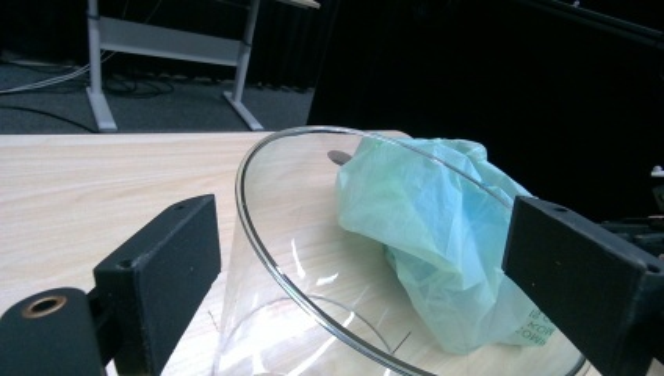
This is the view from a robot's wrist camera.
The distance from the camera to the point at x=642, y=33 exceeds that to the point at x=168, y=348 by 0.86 meters.
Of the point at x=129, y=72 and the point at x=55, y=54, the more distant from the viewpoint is the point at x=129, y=72.
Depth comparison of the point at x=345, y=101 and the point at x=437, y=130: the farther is the point at x=345, y=101.
